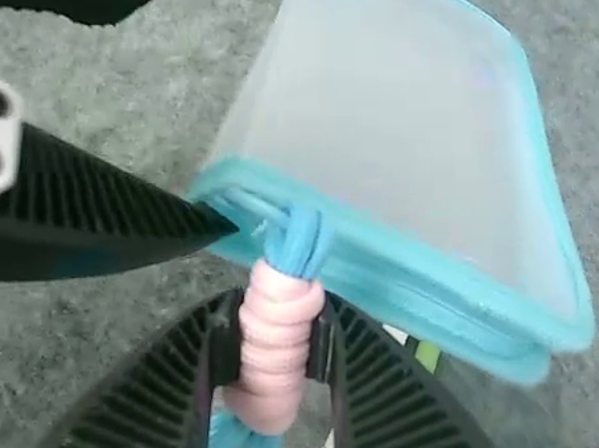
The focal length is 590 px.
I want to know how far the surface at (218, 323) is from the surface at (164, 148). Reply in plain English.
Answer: The distance of the surface at (218, 323) from the surface at (164, 148) is about 16.0 centimeters.
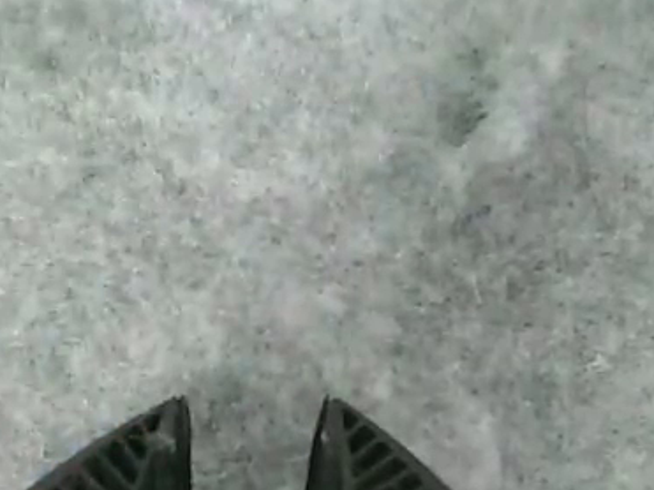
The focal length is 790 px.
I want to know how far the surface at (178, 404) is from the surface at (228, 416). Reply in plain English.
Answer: The distance of the surface at (178, 404) from the surface at (228, 416) is about 1.6 centimeters.
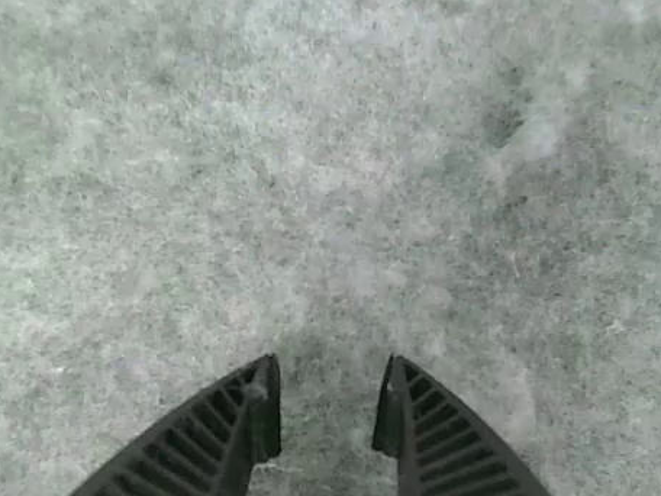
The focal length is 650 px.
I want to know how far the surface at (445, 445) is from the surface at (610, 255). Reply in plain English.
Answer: The distance of the surface at (445, 445) from the surface at (610, 255) is about 7.2 centimeters.
